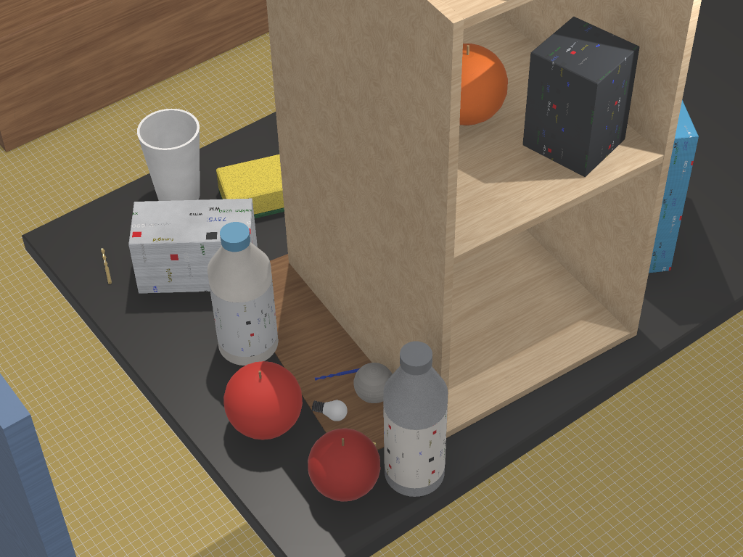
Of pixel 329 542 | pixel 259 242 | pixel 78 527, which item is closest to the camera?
pixel 329 542

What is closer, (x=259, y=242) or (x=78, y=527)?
(x=259, y=242)

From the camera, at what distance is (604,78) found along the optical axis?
123.8 cm

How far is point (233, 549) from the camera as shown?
2.271 meters

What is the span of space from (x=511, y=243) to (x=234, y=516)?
90.5cm

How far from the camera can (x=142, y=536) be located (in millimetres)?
2290

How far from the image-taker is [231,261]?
4.656 feet

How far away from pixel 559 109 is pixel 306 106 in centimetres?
25.3

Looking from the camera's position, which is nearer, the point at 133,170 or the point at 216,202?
the point at 216,202

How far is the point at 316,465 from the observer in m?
1.363

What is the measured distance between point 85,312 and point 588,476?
1.081 metres

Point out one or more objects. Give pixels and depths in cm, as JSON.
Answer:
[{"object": "bottle", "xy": [242, 298], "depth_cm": 143.7}, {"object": "cup", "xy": [173, 162], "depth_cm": 161.6}]

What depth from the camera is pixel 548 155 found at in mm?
1330

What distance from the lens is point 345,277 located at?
58.17 inches

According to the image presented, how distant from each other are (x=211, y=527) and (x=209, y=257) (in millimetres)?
871

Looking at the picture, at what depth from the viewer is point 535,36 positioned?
4.738ft

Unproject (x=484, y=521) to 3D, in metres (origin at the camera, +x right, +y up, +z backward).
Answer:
(0.186, -0.401, -2.299)

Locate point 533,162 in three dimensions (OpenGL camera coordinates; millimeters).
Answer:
(154, 111, -1331)
